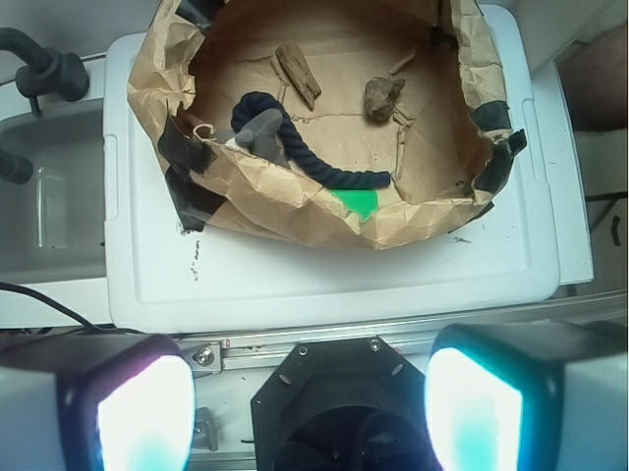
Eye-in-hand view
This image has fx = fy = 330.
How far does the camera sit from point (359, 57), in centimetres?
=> 30.0 centimetres
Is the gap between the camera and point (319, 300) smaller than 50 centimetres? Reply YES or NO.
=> YES
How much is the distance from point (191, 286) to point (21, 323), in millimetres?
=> 183 millimetres
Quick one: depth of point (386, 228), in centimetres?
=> 19.1 centimetres
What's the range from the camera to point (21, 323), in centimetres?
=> 29.7 centimetres
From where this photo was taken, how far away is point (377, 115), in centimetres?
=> 28.4 centimetres
